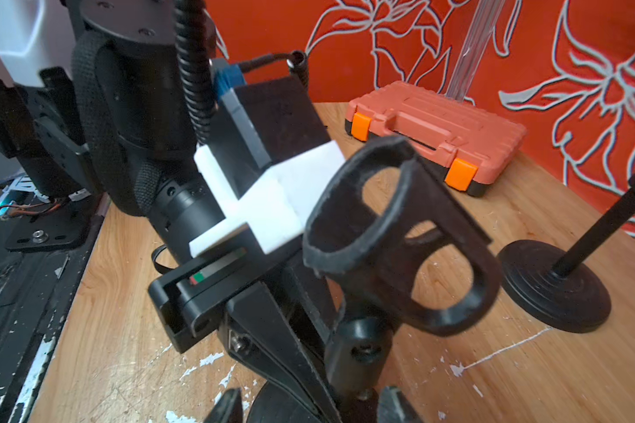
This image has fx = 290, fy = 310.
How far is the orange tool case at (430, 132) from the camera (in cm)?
47.0
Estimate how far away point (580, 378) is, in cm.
27.0
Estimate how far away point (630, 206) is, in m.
0.26
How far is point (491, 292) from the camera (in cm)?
7.2
